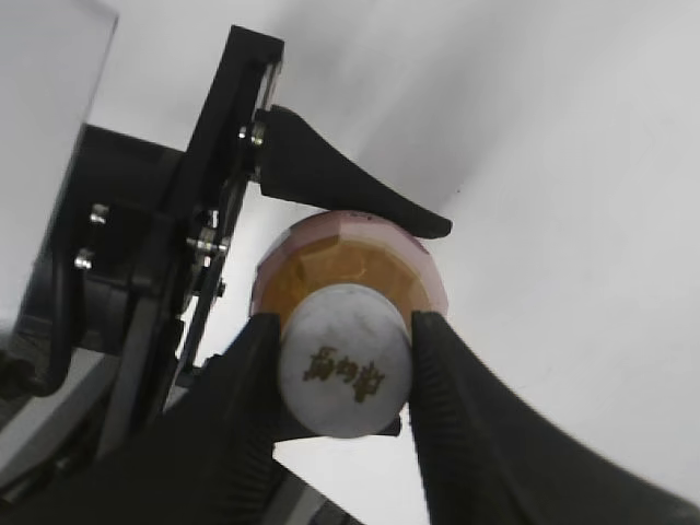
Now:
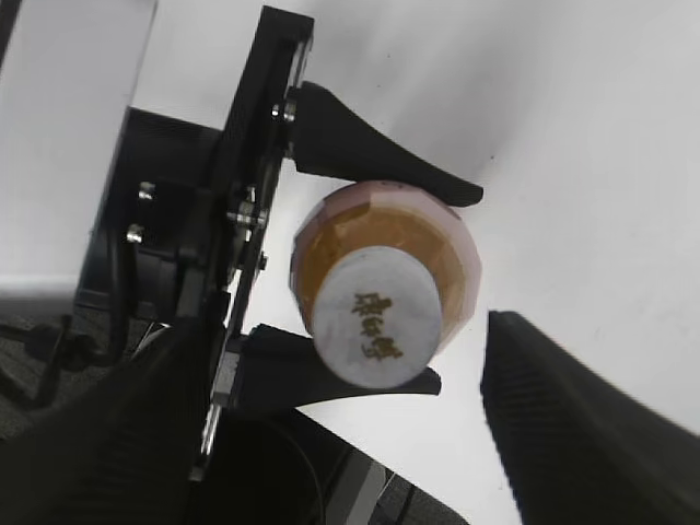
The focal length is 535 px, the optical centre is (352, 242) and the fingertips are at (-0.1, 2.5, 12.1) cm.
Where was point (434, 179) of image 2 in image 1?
[404, 211]
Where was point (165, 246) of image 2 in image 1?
[117, 274]
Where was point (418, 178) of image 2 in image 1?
[388, 209]
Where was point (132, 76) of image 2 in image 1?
[88, 94]
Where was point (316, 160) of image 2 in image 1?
[283, 186]
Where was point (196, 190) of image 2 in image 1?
[153, 215]
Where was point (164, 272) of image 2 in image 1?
[114, 301]
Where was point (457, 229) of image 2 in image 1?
[426, 265]
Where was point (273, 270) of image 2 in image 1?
[232, 294]
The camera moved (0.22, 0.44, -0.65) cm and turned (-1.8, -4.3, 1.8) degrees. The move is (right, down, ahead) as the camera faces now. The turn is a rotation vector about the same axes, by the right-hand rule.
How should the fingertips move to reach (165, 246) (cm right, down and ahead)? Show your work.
Same point in image 1: (117, 274)
Lens distortion: small
With the camera's turn undone = (117, 274) rotated by (1.8, 4.3, -1.8) degrees = (165, 263)
Parallax in y = 263 - 246 = 17 px
Pixels from centre = 263 - 242 = 21 px
Depth = (focal length * move down - pixels from centre * move ahead) / parallax = (535 * 0.44 - 21 * (-0.65)) / 17 = (235.4 - (-13.65)) / 17 = 249.05 / 17 = 14.7 cm
Right of the camera = (x - centre x) * depth / focal length = (165 - 352) * 14.7 / 535 = -5.1 cm
Down from the camera = (y - centre y) * depth / focal length = (246 - 242) * 14.7 / 535 = 0.1 cm
Offset = (right, down, depth) - fingertips = (-5.1, 0.1, 14.7) - (-0.1, 2.5, 12.1) = (-5.0, -2.4, 2.6) cm
Between the fingers? no
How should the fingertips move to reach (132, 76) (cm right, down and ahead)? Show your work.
Same point in image 1: (88, 94)
Lens distortion: small
With the camera's turn undone = (88, 94) rotated by (1.8, 4.3, -1.8) degrees = (130, 89)
Parallax in y = 89 - 76 = 13 px
Pixels from centre = 89 - 242 = -153 px
Depth = (focal length * move down - pixels from centre * move ahead) / parallax = (535 * 0.44 - (-153) * (-0.65)) / 13 = (235.4 - 99.45) / 13 = 135.95 / 13 = 10.5 cm
Right of the camera = (x - centre x) * depth / focal length = (132 - 352) * 10.5 / 535 = -4.3 cm
Down from the camera = (y - centre y) * depth / focal length = (76 - 242) * 10.5 / 535 = -3.3 cm
Offset = (right, down, depth) - fingertips = (-4.3, -3.3, 10.5) - (-0.1, 2.5, 12.1) = (-4.2, -5.8, -1.6) cm
Between the fingers? no
